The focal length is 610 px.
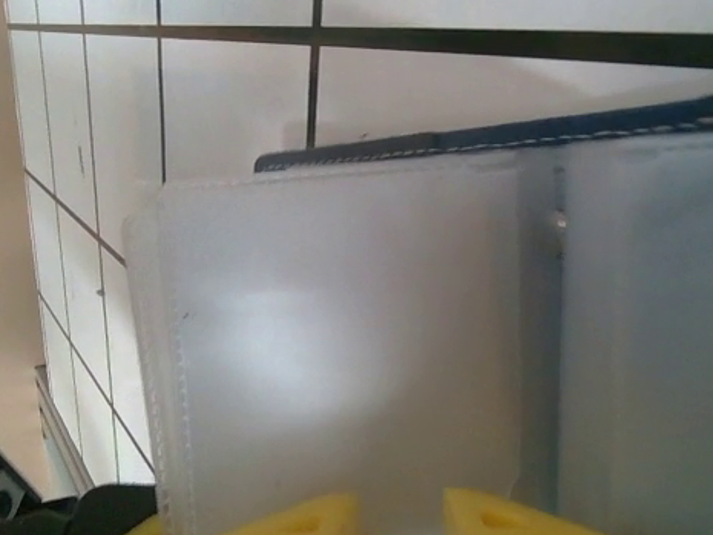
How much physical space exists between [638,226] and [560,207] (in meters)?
0.015

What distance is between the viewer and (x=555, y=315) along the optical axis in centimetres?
9.1

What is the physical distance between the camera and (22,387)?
22.94 inches

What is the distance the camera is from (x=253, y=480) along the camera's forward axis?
9.5 cm

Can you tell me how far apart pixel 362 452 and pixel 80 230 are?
0.308m

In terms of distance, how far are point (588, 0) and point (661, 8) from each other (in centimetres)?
1.1

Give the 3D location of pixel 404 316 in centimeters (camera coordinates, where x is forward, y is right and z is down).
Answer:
(9.3, 0.7, 0.8)

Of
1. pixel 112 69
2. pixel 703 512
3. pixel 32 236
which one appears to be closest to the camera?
pixel 703 512

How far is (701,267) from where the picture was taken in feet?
0.230

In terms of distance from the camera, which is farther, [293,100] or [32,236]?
[32,236]

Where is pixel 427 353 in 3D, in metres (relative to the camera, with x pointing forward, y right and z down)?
(0.093, 0.011, 0.013)

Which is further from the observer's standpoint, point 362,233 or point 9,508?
point 9,508

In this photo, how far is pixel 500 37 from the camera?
0.314 ft

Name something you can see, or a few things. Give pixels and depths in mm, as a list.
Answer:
- card holder (342, 339): 93 mm

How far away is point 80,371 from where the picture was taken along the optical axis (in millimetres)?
416

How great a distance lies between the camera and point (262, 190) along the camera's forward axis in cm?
9.1

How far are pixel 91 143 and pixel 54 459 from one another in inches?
15.12

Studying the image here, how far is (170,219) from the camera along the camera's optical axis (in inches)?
3.66
